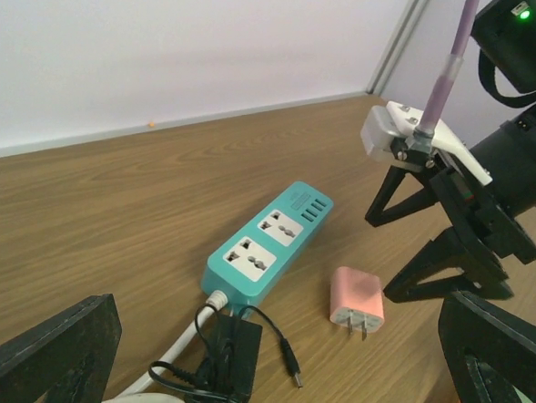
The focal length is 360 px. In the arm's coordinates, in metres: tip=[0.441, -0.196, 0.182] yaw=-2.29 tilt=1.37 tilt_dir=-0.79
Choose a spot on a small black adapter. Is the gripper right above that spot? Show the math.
Small black adapter: at (227, 368)
Going straight down, the gripper lands: below the picture
Gap right in the picture ≈ 0.007 m
Gap up in the picture ≈ 0.045 m
Picture right, in the arm's axes = (cos(yaw), sin(yaw)) = (cos(-2.29), sin(-2.29)) = (-0.659, -0.752)
Picture up, in the arm's axes = (-sin(yaw), cos(yaw)) = (0.752, -0.659)
Move = gap right · picture right + gap up · picture up = 0.007 · (-0.659, -0.752) + 0.045 · (0.752, -0.659) = (0.029, -0.035) m
Goal = tip + move = (0.441, -0.196) + (0.029, -0.035) = (0.470, -0.231) m
Length of the move = √(0.029² + (-0.035)²) = 0.045 m
Lined up (within 0.02 m)? 0.045 ≥ 0.02, so no
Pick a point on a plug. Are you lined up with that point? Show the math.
Plug: at (355, 289)
Going straight down, the gripper lands: below the picture
Gap right in the picture ≈ 0.110 m
Gap up in the picture ≈ 0.131 m
Picture right, in the arm's axes = (cos(yaw), sin(yaw)) = (cos(-2.29), sin(-2.29)) = (-0.659, -0.752)
Picture up, in the arm's axes = (-sin(yaw), cos(yaw)) = (0.752, -0.659)
Move = gap right · picture right + gap up · picture up = 0.110 · (-0.659, -0.752) + 0.131 · (0.752, -0.659) = (0.026, -0.169) m
Goal = tip + move = (0.441, -0.196) + (0.026, -0.169) = (0.467, -0.365) m
Length of the move = √(0.026² + (-0.169)²) = 0.171 m
Lined up (within 0.02 m)? 0.171 ≥ 0.02, so no
